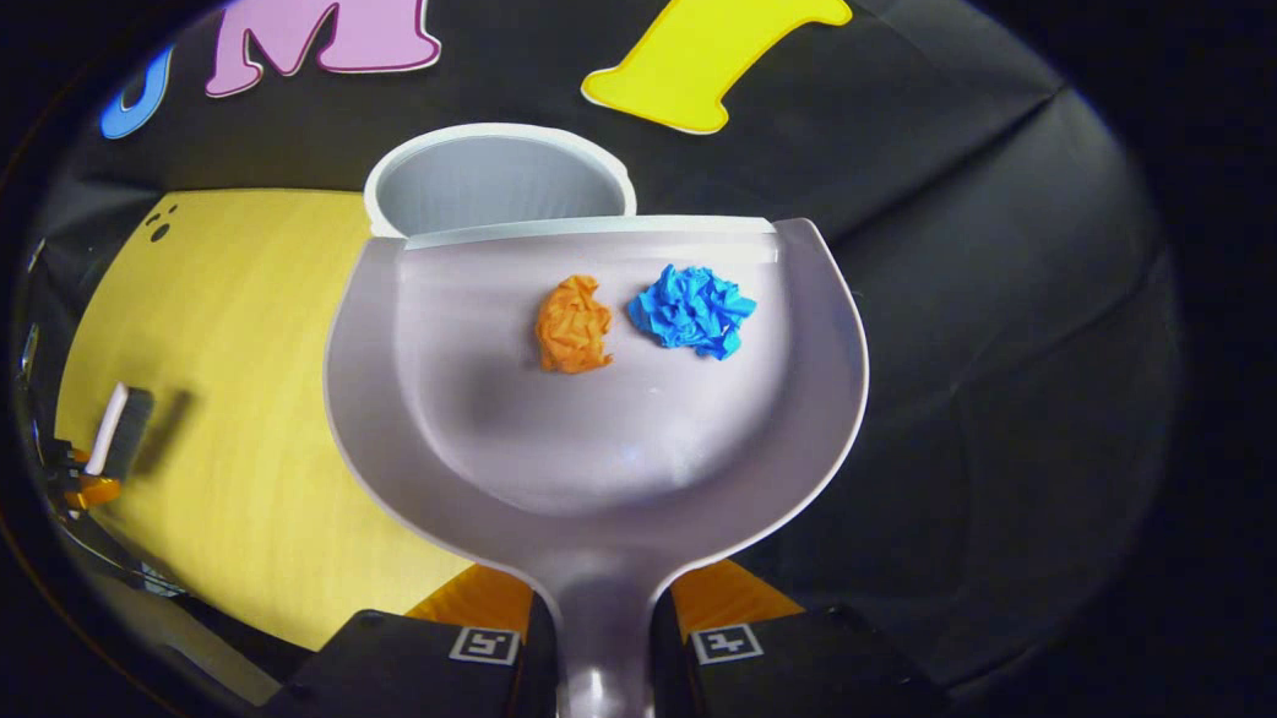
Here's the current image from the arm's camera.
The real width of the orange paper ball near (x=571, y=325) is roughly 3.3 cm.
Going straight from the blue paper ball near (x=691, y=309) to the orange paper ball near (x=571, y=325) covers 5.2 cm.
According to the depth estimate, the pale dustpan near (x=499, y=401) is 16.8 cm from the camera.
